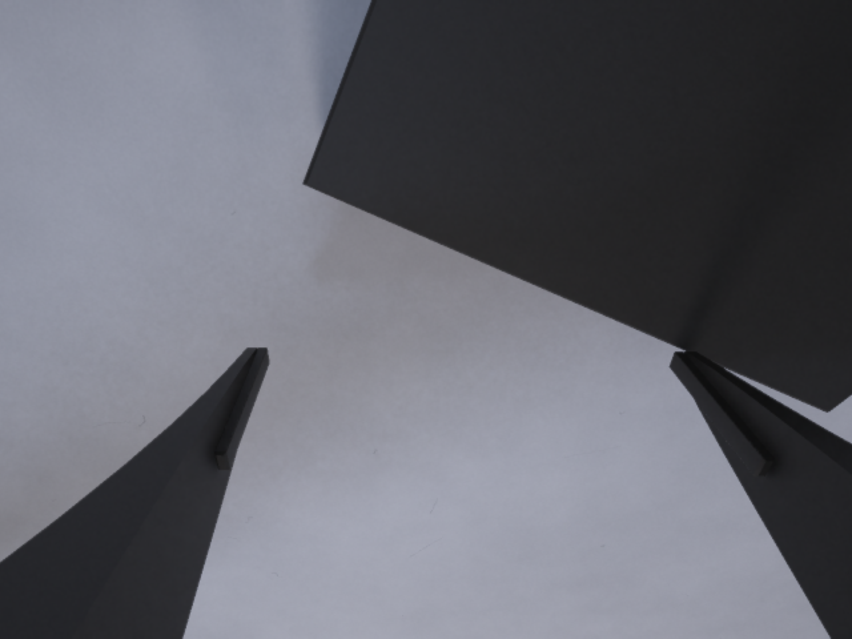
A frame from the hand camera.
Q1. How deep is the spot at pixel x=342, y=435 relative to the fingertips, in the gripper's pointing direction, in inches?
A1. approx. 1.4 in

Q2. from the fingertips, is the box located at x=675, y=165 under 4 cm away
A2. no

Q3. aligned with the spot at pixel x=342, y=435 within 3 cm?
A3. no

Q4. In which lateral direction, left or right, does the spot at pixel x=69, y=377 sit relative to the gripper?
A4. left

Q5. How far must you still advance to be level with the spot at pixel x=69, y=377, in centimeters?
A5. approx. 3.3 cm

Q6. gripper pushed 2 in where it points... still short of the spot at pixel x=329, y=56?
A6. no

